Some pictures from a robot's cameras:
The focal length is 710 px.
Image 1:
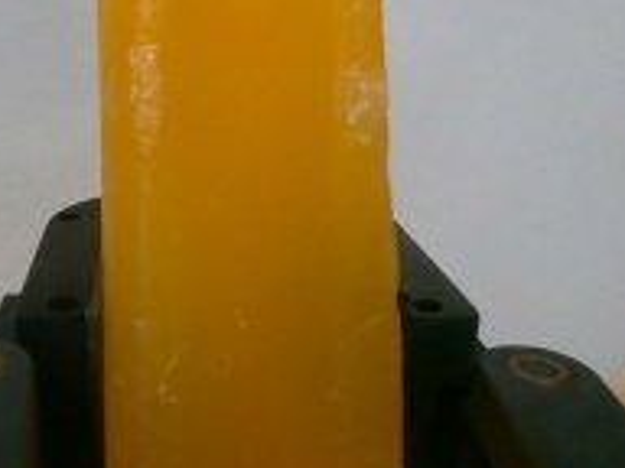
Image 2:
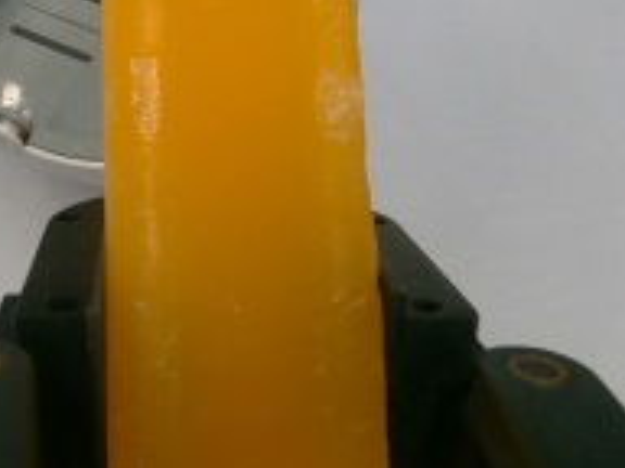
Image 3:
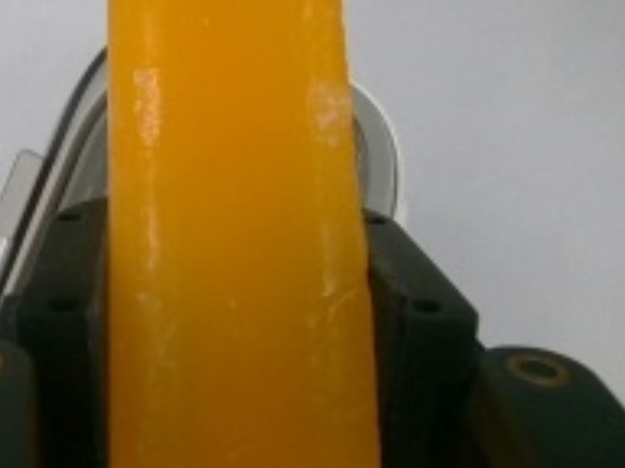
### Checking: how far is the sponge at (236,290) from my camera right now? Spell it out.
Nine centimetres.

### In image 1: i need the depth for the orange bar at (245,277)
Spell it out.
Eight centimetres.

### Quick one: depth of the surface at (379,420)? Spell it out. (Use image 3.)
Nine centimetres.

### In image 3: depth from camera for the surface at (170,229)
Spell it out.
Nine centimetres.

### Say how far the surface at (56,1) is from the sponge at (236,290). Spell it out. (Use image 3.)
Eighteen centimetres.

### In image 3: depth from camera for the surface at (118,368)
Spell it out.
Eight centimetres.

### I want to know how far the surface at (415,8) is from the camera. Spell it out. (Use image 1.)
Twenty-one centimetres.

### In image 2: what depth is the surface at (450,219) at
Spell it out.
Twenty-three centimetres.

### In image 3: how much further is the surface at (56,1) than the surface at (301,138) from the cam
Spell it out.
Fourteen centimetres.

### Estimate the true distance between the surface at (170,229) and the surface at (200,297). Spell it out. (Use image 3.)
One centimetre.

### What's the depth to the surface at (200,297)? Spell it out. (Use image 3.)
Eight centimetres.

